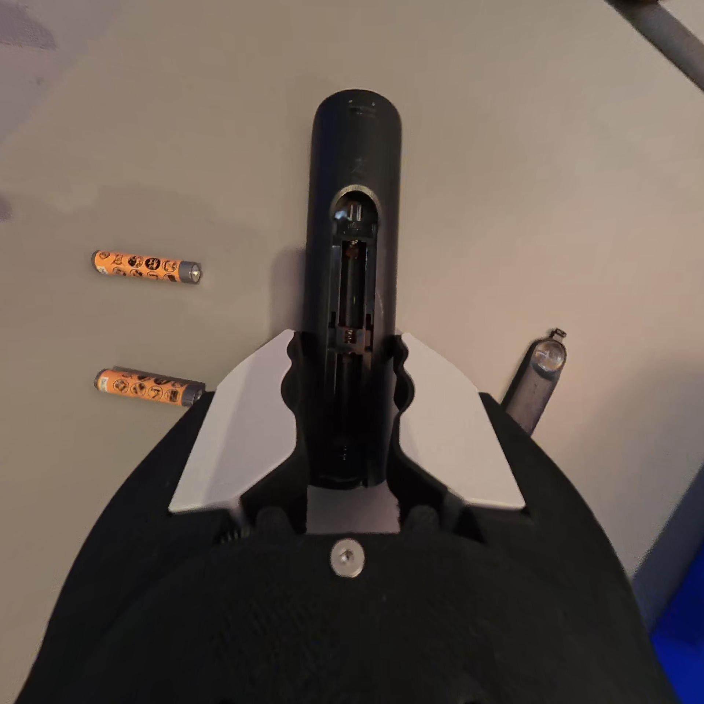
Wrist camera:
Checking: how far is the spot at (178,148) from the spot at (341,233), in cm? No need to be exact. Measured point to point, the spot at (178,148) and the spot at (341,233) are 10 cm apart.
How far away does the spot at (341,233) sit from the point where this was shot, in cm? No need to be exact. Seen from the camera, the spot at (341,233) lies at a depth of 13 cm.
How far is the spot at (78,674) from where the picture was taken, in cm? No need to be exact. Measured from the camera, the spot at (78,674) is 4 cm away.
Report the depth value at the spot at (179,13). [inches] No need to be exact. The z-distance from the camera to the spot at (179,13) is 6 in.
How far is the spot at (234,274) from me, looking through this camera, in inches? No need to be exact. The distance from the camera to the spot at (234,274) is 6 in.
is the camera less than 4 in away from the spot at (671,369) no
